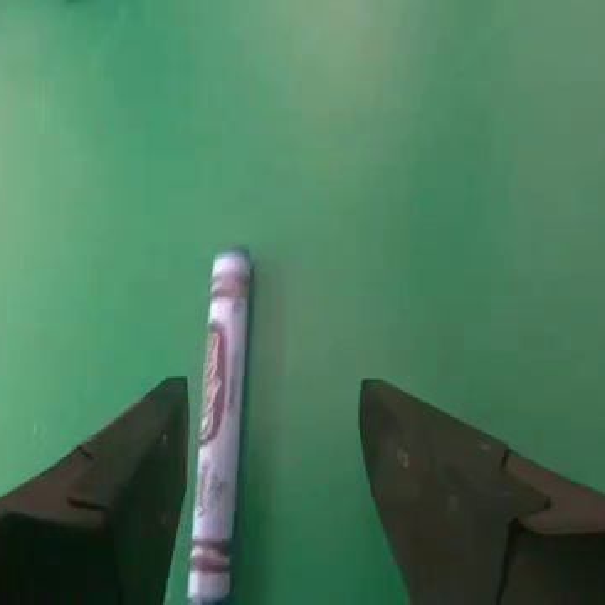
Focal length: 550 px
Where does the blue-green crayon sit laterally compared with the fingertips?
1.2 cm to the left
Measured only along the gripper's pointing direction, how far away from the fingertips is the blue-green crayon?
0.8 cm
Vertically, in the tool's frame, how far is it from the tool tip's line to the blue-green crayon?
0.9 cm down
